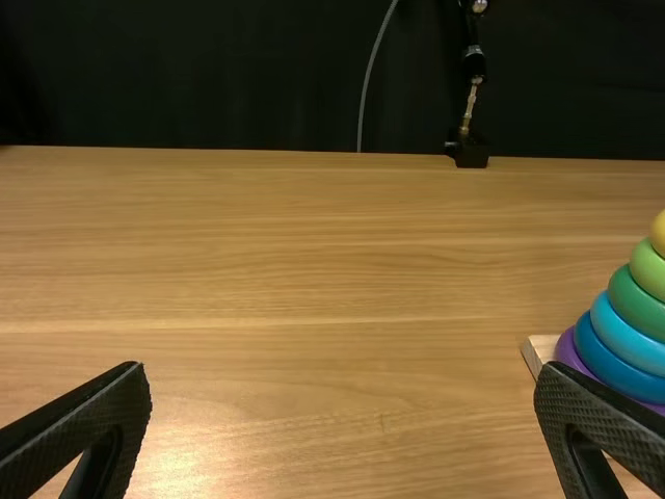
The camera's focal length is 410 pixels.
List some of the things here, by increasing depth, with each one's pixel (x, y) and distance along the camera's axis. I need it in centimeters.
rainbow stacking ring toy: [618, 343], 21.9 cm
black metal clamp mount: [469, 150], 58.0 cm

